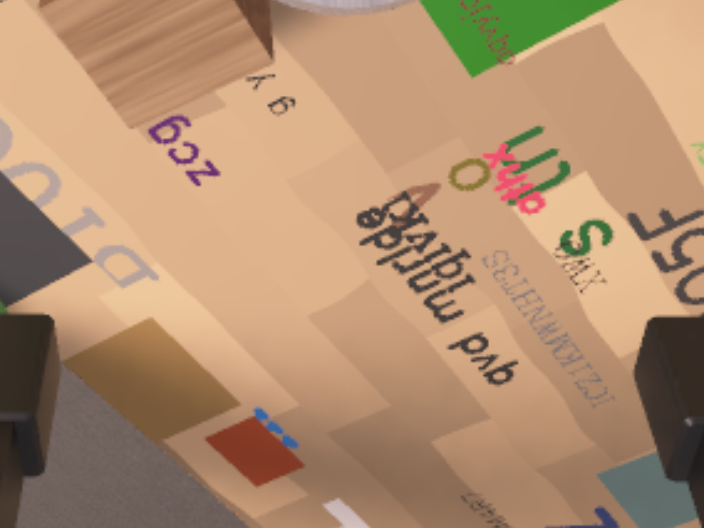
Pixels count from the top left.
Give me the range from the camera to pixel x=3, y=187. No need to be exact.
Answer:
The distance from the camera to pixel x=3, y=187 is 40 centimetres.
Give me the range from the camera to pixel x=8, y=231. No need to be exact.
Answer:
The distance from the camera to pixel x=8, y=231 is 42 centimetres.
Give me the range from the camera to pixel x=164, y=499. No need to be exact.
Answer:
The distance from the camera to pixel x=164, y=499 is 155 centimetres.
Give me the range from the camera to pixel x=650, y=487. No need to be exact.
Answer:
The distance from the camera to pixel x=650, y=487 is 55 centimetres.
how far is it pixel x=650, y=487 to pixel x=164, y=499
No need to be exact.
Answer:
Straight-line distance, pixel x=650, y=487 to pixel x=164, y=499: 108 centimetres.
